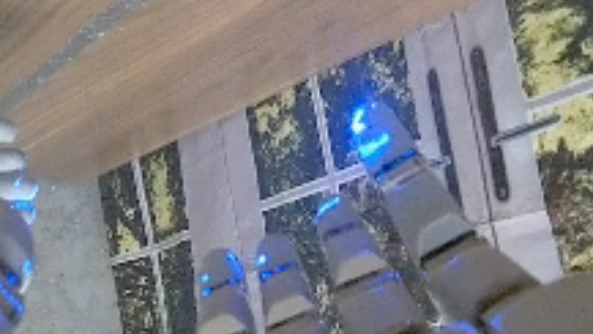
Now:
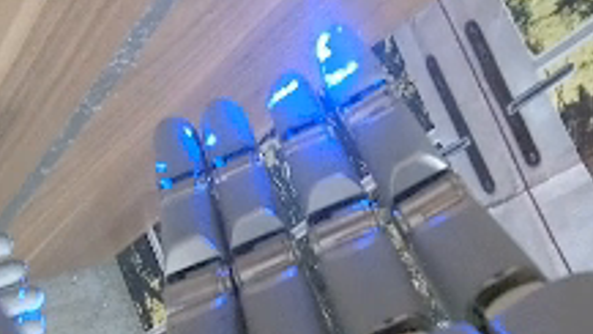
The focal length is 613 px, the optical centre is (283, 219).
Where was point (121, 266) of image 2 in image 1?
[101, 188]
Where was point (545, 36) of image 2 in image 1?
[541, 82]
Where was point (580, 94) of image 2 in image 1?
[560, 146]
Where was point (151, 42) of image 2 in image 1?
out of view
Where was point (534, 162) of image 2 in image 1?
[503, 198]
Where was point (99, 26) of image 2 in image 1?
out of view
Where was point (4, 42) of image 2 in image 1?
out of view
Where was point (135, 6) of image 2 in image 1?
out of view
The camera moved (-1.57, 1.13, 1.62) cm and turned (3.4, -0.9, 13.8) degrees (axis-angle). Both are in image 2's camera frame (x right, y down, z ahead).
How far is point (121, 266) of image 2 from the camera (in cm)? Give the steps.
In image 1: (101, 188)
Lens distortion: small
With the camera's turn undone = (101, 188) rotated by (-3.4, 0.9, -13.8) degrees = (113, 267)
Parallax in x = 113 - 121 = -8 px, too small to triangulate
Depth: about 97.1 cm
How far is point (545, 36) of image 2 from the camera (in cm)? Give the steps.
In image 1: (541, 82)
Lens distortion: small, but non-square pixels can throw off triangulation
Depth: about 47.3 cm
